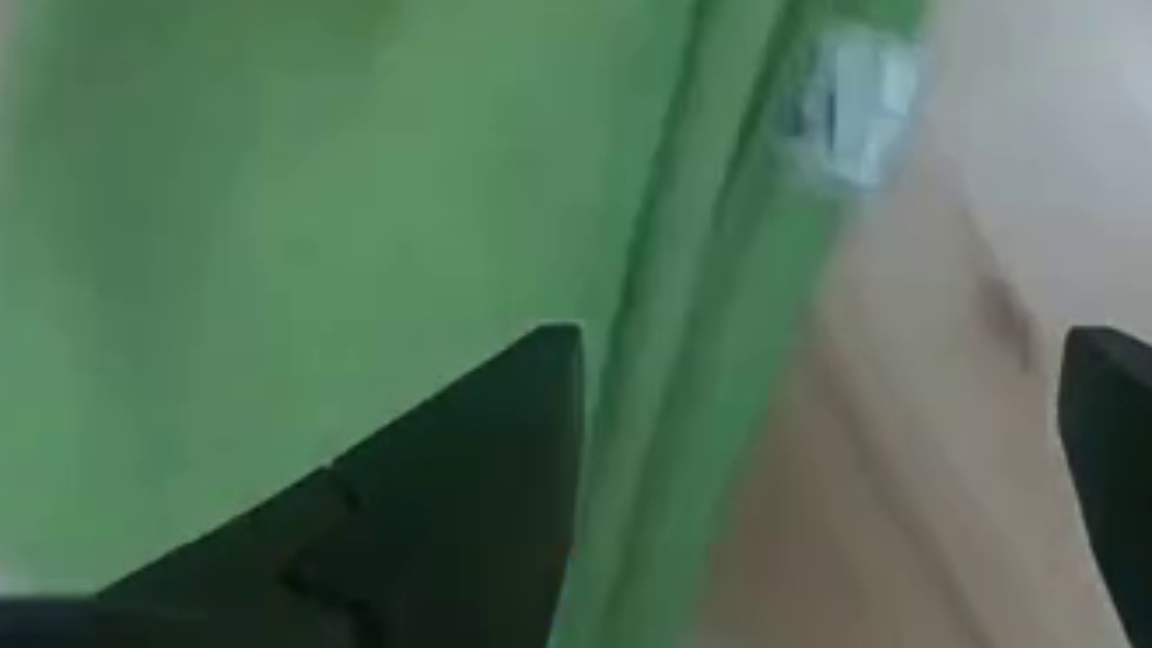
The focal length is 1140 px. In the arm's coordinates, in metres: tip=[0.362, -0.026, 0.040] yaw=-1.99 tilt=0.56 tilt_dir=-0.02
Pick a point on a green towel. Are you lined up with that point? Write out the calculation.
Green towel: pixel (397, 127)
Spot straight below the gripper: (874, 358)
Offset right in the picture ≈ -0.070 m
Offset up in the picture ≈ 0.034 m
Picture right, in the arm's axes = (cos(yaw), sin(yaw)) = (cos(-1.99), sin(-1.99)) = (-0.407, -0.913)
Picture up, in the arm's axes = (-sin(yaw), cos(yaw)) = (0.913, -0.407)
Move = offset right × picture right + offset up × picture up = -0.070 × (-0.407, -0.913) + 0.034 × (0.913, -0.407) = (0.060, 0.050) m
New position = tip + move = (0.362, -0.026) + (0.060, 0.050) = (0.422, 0.024) m
Length of the move = √(0.060² + 0.050²) = 0.078 m
Lined up (within 0.02 m)? 0.078 ≥ 0.02, so no
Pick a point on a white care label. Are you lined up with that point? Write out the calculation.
White care label: pixel (845, 127)
Spot straight below the gripper: (874, 358)
Offset right in the picture ≈ -0.003 m
Offset up in the picture ≈ 0.032 m
Picture right, in the arm's axes = (cos(yaw), sin(yaw)) = (cos(-1.99), sin(-1.99)) = (-0.407, -0.913)
Picture up, in the arm's axes = (-sin(yaw), cos(yaw)) = (0.913, -0.407)
Move = offset right × picture right + offset up × picture up = -0.003 × (-0.407, -0.913) + 0.032 × (0.913, -0.407) = (0.030, -0.010) m
New position = tip + move = (0.362, -0.026) + (0.030, -0.010) = (0.392, -0.036) m
Length of the move = √(0.030² + (-0.010)²) = 0.032 m
Lined up (within 0.02 m)? 0.032 ≥ 0.02, so no
